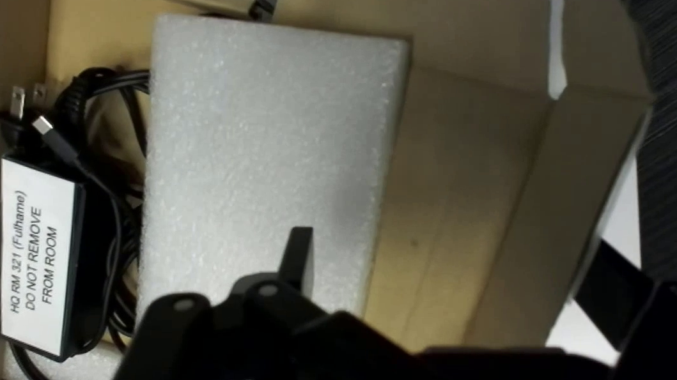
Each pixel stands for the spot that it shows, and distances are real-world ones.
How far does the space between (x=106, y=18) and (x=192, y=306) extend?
0.20 m

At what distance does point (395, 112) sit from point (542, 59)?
0.166 feet

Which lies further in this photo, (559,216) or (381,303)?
(381,303)

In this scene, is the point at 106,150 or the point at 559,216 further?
the point at 106,150

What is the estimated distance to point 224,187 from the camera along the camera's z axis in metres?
0.20

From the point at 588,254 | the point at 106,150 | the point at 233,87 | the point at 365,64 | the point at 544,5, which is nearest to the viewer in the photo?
the point at 588,254

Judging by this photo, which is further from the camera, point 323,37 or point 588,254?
point 323,37

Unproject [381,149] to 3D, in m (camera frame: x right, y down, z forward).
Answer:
(0.016, -0.015, 0.170)

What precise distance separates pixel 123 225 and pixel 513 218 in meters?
0.19

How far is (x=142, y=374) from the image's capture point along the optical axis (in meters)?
0.09

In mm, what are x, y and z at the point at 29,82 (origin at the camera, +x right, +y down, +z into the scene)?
(-158, -55, 245)

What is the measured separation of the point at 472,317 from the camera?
0.17 meters

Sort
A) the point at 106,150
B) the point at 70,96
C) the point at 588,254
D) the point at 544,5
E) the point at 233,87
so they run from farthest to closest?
the point at 106,150
the point at 70,96
the point at 233,87
the point at 544,5
the point at 588,254

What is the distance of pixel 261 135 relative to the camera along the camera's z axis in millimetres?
189

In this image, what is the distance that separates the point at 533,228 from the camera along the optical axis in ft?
0.48

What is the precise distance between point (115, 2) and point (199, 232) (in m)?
0.13

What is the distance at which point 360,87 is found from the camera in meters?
0.17

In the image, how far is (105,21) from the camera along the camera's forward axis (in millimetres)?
243

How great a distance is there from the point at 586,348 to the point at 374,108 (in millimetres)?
199

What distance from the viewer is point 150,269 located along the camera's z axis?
0.22m

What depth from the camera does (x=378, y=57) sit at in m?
0.17

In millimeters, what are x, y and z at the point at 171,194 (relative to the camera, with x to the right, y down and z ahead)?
(-75, 2, 213)

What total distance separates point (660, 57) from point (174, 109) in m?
1.08
